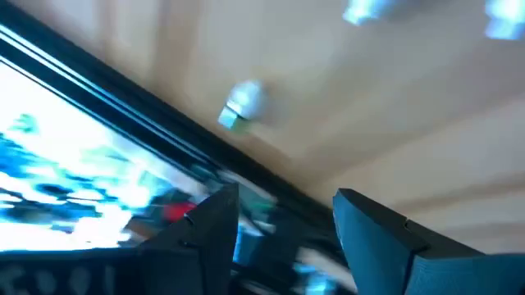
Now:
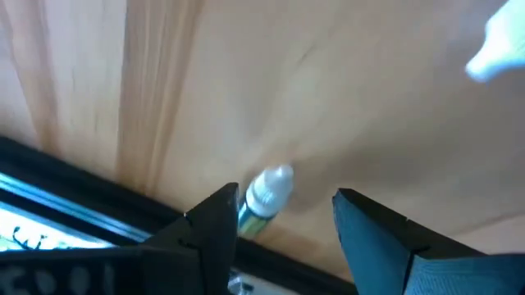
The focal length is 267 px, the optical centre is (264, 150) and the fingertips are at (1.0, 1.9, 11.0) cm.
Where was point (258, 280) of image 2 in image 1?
[238, 177]
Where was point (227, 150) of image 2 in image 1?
[225, 68]
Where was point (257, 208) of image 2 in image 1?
[240, 110]
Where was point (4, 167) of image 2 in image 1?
[66, 60]
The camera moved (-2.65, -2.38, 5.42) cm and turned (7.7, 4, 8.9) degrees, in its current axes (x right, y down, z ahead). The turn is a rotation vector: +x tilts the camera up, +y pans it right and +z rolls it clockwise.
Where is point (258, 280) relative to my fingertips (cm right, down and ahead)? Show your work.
In image 1: (238, 177)
Lens distortion: small
With the camera's turn undone = (238, 177) rotated by (-7.7, -4, -8.9) degrees = (226, 220)
Disparity in y = 220 - 280 = -60 px
Pixels from centre = 220 - 150 = 70 px
Depth = (focal length · move down - pixels from centre · move ahead) / disparity = (267 · (-2.38) - 70 · 5.42) / (-60) = (-635.46 - 379.4) / (-60) = -1014.86 / (-60) = 16.9 cm
Right of the camera = (x - centre x) · depth / focal length = (258 - 264) · 16.9 / 267 = -0.4 cm
Down from the camera = (y - centre y) · depth / focal length = (280 - 150) · 16.9 / 267 = 8.2 cm
From the fingertips = (right, down, depth) - fingertips = (-0.4, 8.2, 16.9) - (1.0, 1.9, 11.0) = (-1.4, 6.3, 5.9) cm
Is that point where the fingertips would close? no
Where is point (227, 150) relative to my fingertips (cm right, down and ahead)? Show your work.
In image 1: (225, 68)
Lens distortion: small
With the camera's turn undone = (225, 68) rotated by (-7.7, -4, -8.9) degrees = (198, 113)
Disparity in y = 113 - 150 = -37 px
Pixels from centre = 113 - 150 = -37 px
Depth = (focal length · move down - pixels from centre · move ahead) / disparity = (267 · (-2.38) - (-37) · 5.42) / (-37) = (-635.46 - (-200.54)) / (-37) = -434.92 / (-37) = 11.8 cm
Right of the camera = (x - centre x) · depth / focal length = (227 - 264) · 11.8 / 267 = -1.6 cm
Down from the camera = (y - centre y) · depth / focal length = (150 - 150) · 11.8 / 267 = 0.0 cm
From the fingertips = (right, down, depth) - fingertips = (-1.6, 0.0, 11.8) - (1.0, 1.9, 11.0) = (-2.6, -1.9, 0.8) cm
Is that point where the fingertips would close? maybe
